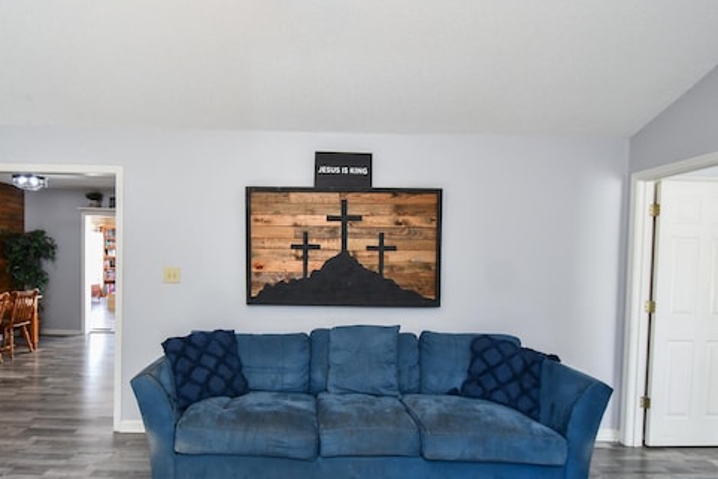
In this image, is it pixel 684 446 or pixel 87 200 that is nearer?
pixel 684 446

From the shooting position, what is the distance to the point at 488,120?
11.5 ft

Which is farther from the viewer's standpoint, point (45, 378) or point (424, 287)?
point (45, 378)

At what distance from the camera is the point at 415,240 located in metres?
3.60

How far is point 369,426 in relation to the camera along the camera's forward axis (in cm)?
255

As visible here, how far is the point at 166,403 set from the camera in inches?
96.4

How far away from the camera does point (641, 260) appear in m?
3.63

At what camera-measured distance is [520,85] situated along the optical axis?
3.14 metres

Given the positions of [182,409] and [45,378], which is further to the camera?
[45,378]

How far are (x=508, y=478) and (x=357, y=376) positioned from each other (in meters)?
1.08

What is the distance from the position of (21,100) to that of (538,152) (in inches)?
152

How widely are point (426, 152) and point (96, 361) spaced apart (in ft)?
15.8

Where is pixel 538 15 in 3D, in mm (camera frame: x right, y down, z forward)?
(964, -1211, 2585)

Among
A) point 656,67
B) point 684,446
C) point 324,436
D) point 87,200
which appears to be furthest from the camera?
point 87,200

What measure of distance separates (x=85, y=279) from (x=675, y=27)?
789cm

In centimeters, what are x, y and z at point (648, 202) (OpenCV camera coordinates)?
(220, -28, 363)

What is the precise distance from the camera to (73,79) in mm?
2983

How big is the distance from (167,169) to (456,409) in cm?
271

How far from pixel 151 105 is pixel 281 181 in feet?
3.50

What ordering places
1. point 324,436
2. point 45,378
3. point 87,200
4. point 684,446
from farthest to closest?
point 87,200 → point 45,378 → point 684,446 → point 324,436

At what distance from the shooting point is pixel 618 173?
3.77 m

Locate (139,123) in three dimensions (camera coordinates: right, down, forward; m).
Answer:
(-1.69, -0.89, 3.46)

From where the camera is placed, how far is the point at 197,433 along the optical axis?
8.03ft
